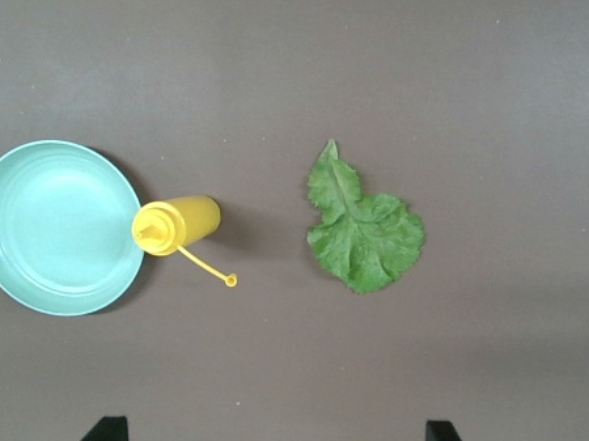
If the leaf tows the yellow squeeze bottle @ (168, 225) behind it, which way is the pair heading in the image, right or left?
right
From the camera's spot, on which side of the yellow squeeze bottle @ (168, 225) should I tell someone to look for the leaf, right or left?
right
